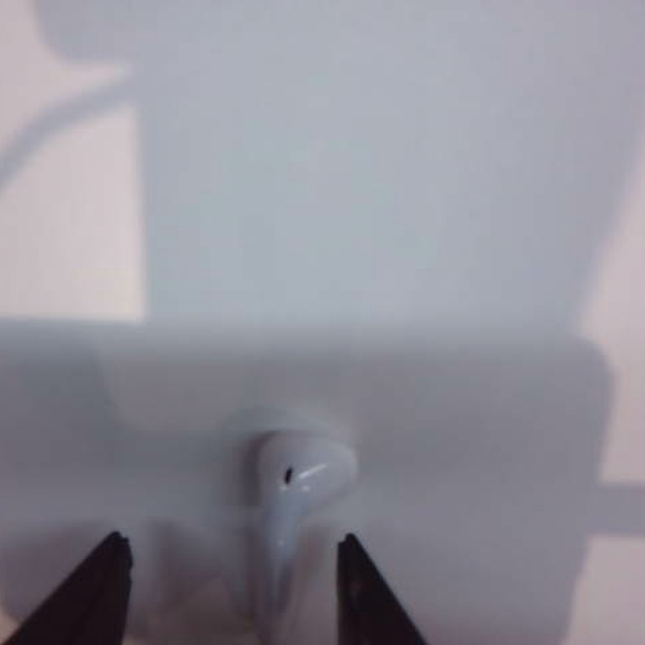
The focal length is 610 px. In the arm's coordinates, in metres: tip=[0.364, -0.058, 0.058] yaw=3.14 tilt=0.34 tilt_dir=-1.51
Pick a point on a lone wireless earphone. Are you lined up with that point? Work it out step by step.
Lone wireless earphone: pixel (288, 511)
Spot straight below the gripper: (249, 504)
Gap right in the image ~ 0.008 m
Gap up in the image ~ 0.002 m
Image right, in the arm's axes = (cos(yaw), sin(yaw)) = (cos(3.14), sin(3.14)) = (-1.000, 0.002)
Image up, in the arm's axes = (-sin(yaw), cos(yaw)) = (-0.002, -1.000)
Move = gap right * image right + gap up * image up = 0.008 * (-1.000, 0.002) + 0.002 * (-0.002, -1.000) = (-0.008, -0.002) m
New position = tip + move = (0.364, -0.058) + (-0.008, -0.002) = (0.356, -0.060) m
Length of the move = sqrt((-0.008)**2 + (-0.002)**2) = 0.008 m
Lined up (within 0.02 m)? 0.008 < 0.02, so yes
